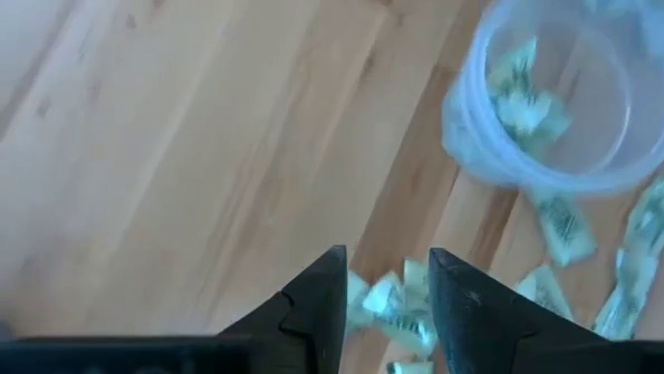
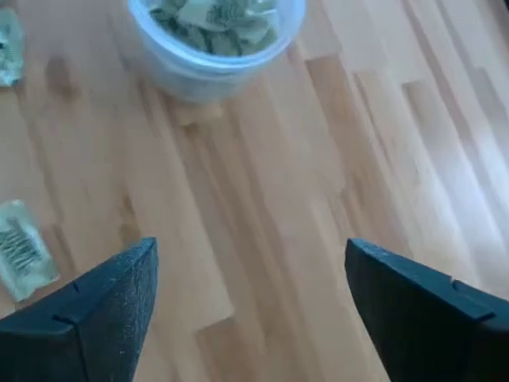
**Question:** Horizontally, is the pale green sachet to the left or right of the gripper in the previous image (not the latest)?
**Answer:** Right.

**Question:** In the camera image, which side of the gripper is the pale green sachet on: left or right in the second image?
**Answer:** Left.

